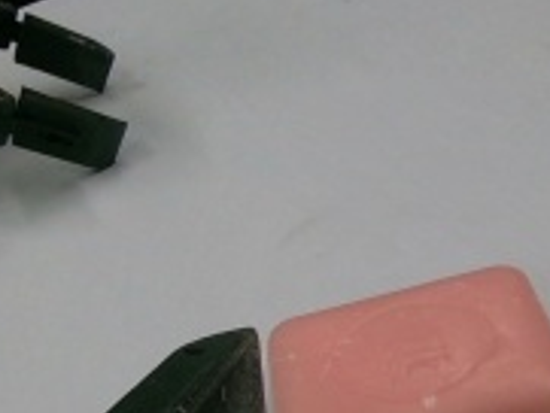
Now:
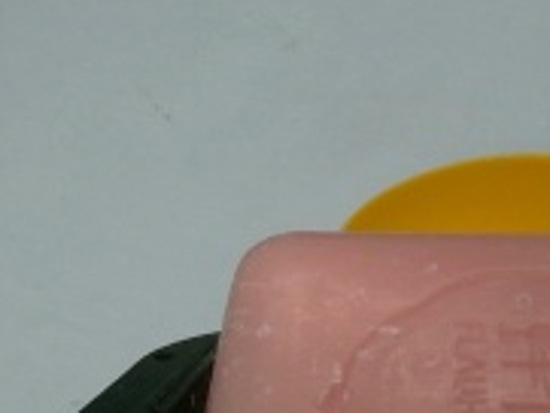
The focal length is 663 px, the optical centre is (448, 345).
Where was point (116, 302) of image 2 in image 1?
[496, 221]
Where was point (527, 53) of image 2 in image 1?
out of view
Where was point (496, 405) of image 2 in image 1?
moved
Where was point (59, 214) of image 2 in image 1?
[441, 125]
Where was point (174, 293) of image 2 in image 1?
out of view
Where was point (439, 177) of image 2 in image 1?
out of view
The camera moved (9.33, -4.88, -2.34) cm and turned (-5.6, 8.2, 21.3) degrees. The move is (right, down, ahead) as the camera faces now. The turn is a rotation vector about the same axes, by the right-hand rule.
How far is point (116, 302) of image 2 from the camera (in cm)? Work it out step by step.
Same point in image 1: (496, 221)
Lens distortion: small
Corrected for the turn = (496, 221) rotated by (5.6, -8.2, -21.3) degrees = (341, 161)
Shift in x = 341 - 116 = 225 px
Pixels from centre = 341 - 448 = -107 px
Depth = (focal length * move right - pixels from centre * move ahead) / shift = (663 * 9.33 - (-107) * (-2.34)) / 225 = (6185.79 - 250.38) / 225 = 5935.41 / 225 = 26.4 cm
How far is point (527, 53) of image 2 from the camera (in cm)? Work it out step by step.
Same point in image 1: out of view, so can't triangulate
Estimated depth: about 29.2 cm
